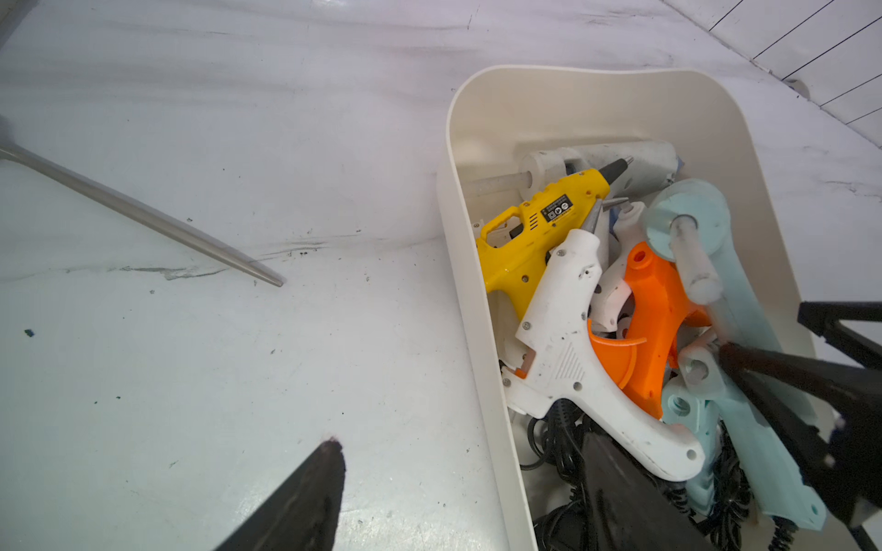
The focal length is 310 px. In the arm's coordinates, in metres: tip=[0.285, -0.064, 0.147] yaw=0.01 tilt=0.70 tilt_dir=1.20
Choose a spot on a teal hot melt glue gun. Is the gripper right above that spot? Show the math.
Teal hot melt glue gun: at (711, 209)
Spot straight below the gripper: (398, 384)
Gap right in the picture: about 0.148 m
Gap up in the picture: about 0.094 m
Picture right, in the arm's axes = (cos(yaw), sin(yaw)) = (cos(0.01), sin(0.01)) = (1.000, 0.010)
Picture up, in the arm's axes = (-sin(yaw), cos(yaw)) = (-0.010, 1.000)
Move = gap right * picture right + gap up * picture up = 0.148 * (1.000, 0.010) + 0.094 * (-0.010, 1.000) = (0.147, 0.095) m
Target = tip + move = (0.285, -0.064) + (0.147, 0.095) = (0.432, 0.031) m
Length of the move = sqrt(0.147^2 + 0.095^2) = 0.175 m
Lined up (within 0.02 m)? 0.175 >= 0.02, so no
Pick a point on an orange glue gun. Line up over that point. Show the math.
Orange glue gun: at (654, 306)
Spot straight below the gripper: (398, 384)
Gap right in the picture: about 0.139 m
Gap up in the picture: about 0.048 m
Picture right, in the arm's axes = (cos(yaw), sin(yaw)) = (cos(0.01), sin(0.01)) = (1.000, 0.010)
Picture up, in the arm's axes = (-sin(yaw), cos(yaw)) = (-0.010, 1.000)
Move = gap right * picture right + gap up * picture up = 0.139 * (1.000, 0.010) + 0.048 * (-0.010, 1.000) = (0.139, 0.049) m
Target = tip + move = (0.285, -0.064) + (0.139, 0.049) = (0.424, -0.015) m
Length of the move = sqrt(0.139^2 + 0.049^2) = 0.147 m
Lined up to begin with (within 0.02 m)? 0.147 >= 0.02, so no
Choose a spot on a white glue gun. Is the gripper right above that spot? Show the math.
White glue gun: at (562, 343)
Spot straight below the gripper: (398, 384)
Gap right in the picture: about 0.078 m
Gap up in the picture: about 0.027 m
Picture right, in the arm's axes = (cos(yaw), sin(yaw)) = (cos(0.01), sin(0.01)) = (1.000, 0.010)
Picture up, in the arm's axes = (-sin(yaw), cos(yaw)) = (-0.010, 1.000)
Move = gap right * picture right + gap up * picture up = 0.078 * (1.000, 0.010) + 0.027 * (-0.010, 1.000) = (0.078, 0.028) m
Target = tip + move = (0.285, -0.064) + (0.078, 0.028) = (0.363, -0.036) m
Length of the move = sqrt(0.078^2 + 0.028^2) = 0.083 m
Lined up (within 0.02 m)? 0.083 >= 0.02, so no
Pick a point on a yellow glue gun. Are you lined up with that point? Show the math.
Yellow glue gun: at (539, 225)
Spot straight below the gripper: (398, 384)
Gap right in the picture: about 0.076 m
Gap up in the picture: about 0.094 m
Picture right, in the arm's axes = (cos(yaw), sin(yaw)) = (cos(0.01), sin(0.01)) = (1.000, 0.010)
Picture up, in the arm's axes = (-sin(yaw), cos(yaw)) = (-0.010, 1.000)
Move = gap right * picture right + gap up * picture up = 0.076 * (1.000, 0.010) + 0.094 * (-0.010, 1.000) = (0.075, 0.095) m
Target = tip + move = (0.285, -0.064) + (0.075, 0.095) = (0.360, 0.031) m
Length of the move = sqrt(0.075^2 + 0.095^2) = 0.121 m
Lined up (within 0.02 m)? 0.121 >= 0.02, so no
